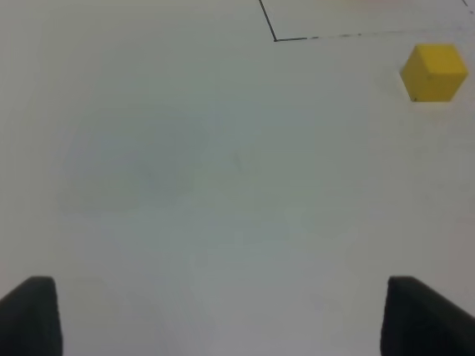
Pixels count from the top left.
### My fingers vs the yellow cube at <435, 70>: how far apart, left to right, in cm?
19.3 centimeters to the right

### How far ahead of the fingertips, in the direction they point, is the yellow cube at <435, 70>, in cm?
34.0 centimeters

